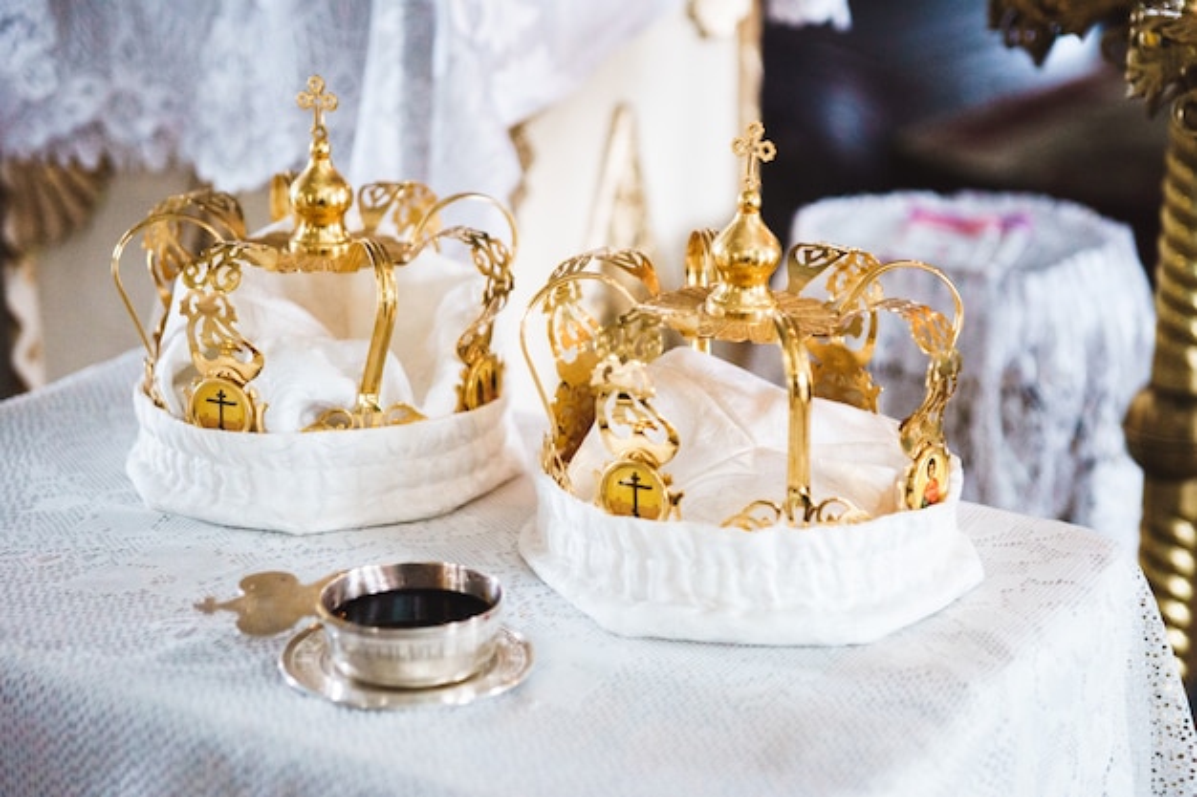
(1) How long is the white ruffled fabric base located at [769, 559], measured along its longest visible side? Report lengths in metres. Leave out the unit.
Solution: 0.204
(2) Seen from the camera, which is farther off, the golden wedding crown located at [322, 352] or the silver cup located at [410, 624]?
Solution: golden wedding crown
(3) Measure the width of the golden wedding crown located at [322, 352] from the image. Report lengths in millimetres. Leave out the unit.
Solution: 204
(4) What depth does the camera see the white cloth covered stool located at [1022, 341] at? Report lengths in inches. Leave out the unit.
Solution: 84.5
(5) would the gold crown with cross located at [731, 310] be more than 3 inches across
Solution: yes
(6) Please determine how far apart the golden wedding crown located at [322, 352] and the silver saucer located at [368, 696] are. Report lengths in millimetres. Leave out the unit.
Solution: 260
